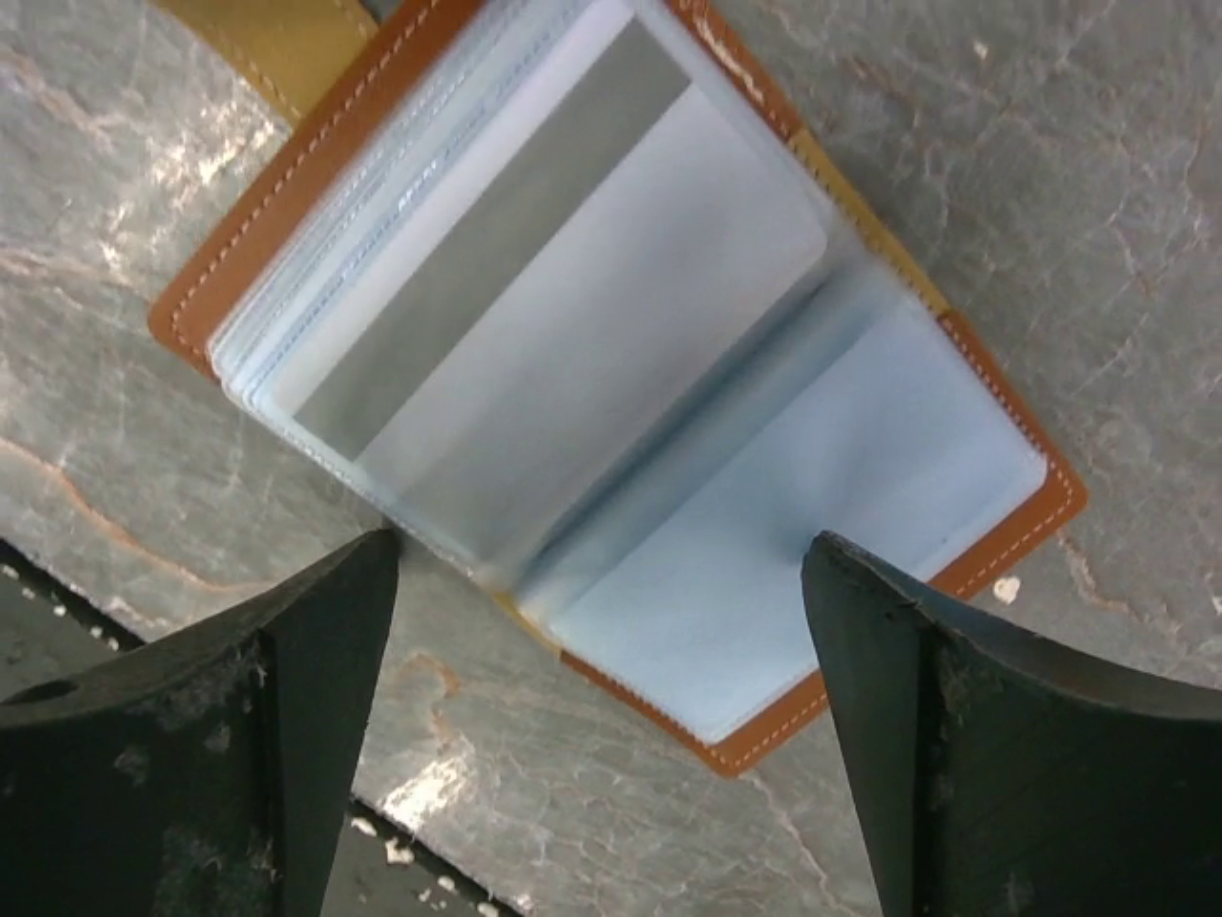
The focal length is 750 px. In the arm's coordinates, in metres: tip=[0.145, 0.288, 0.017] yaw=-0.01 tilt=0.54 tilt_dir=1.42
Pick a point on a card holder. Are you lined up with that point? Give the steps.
Card holder: pixel (554, 281)
Where the gripper would land: (597, 549)
Error right in the image ~ -0.007 m
Error up in the image ~ 0.053 m
Image right, in the arm's axes = (cos(yaw), sin(yaw)) = (cos(-0.01), sin(-0.01)) = (1.000, -0.010)
Image up, in the arm's axes = (-sin(yaw), cos(yaw)) = (0.010, 1.000)
Move = error right * image right + error up * image up = -0.007 * (1.000, -0.010) + 0.053 * (0.010, 1.000) = (-0.006, 0.053) m
Goal = tip + move = (0.145, 0.288) + (-0.006, 0.053) = (0.139, 0.341) m
Distance to move = sqrt((-0.006)**2 + 0.053**2) = 0.053 m
Lined up (within 0.02 m)? 0.053 >= 0.02, so no
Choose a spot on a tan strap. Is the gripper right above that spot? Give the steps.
Tan strap: pixel (291, 46)
Where the gripper would land: (597, 549)
Error right in the image ~ -0.047 m
Error up in the image ~ 0.090 m
Image right, in the arm's axes = (cos(yaw), sin(yaw)) = (cos(-0.01), sin(-0.01)) = (1.000, -0.010)
Image up, in the arm's axes = (-sin(yaw), cos(yaw)) = (0.010, 1.000)
Move = error right * image right + error up * image up = -0.047 * (1.000, -0.010) + 0.090 * (0.010, 1.000) = (-0.046, 0.090) m
Goal = tip + move = (0.145, 0.288) + (-0.046, 0.090) = (0.099, 0.378) m
Distance to move = sqrt((-0.046)**2 + 0.090**2) = 0.101 m
Lined up (within 0.02 m)? 0.101 >= 0.02, so no
